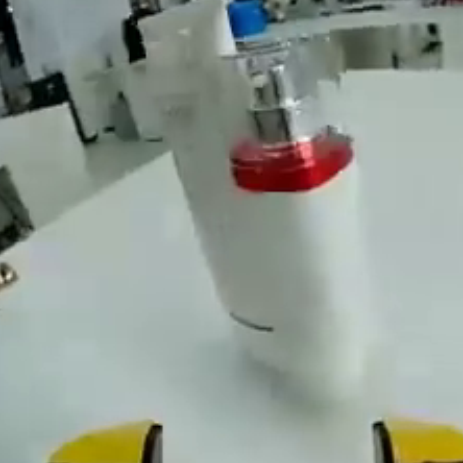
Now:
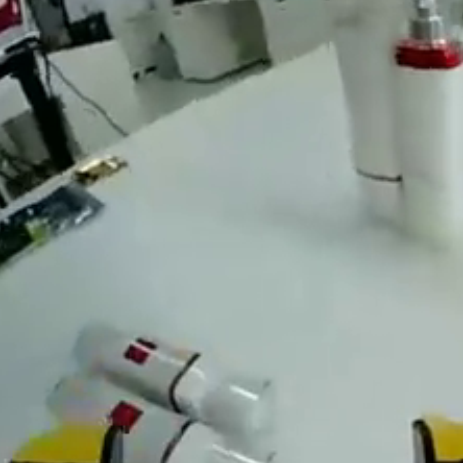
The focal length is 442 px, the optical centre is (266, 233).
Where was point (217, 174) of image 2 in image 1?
[95, 293]
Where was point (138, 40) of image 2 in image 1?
[97, 100]
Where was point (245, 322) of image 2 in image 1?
out of view
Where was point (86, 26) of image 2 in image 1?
[45, 86]
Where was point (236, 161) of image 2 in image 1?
[118, 275]
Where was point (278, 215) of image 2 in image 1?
[141, 363]
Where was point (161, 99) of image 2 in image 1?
[122, 158]
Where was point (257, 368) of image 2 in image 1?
out of view
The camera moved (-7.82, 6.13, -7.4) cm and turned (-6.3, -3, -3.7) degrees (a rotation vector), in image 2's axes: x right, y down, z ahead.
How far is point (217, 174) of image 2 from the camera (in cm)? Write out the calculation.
Match in image 1: (95, 293)
Lens distortion: too large to triangulate
Estimated depth ≈ 43.1 cm
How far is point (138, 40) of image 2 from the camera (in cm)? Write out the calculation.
Match in image 1: (97, 100)
Lens distortion: too large to triangulate
Estimated depth ≈ 410.4 cm
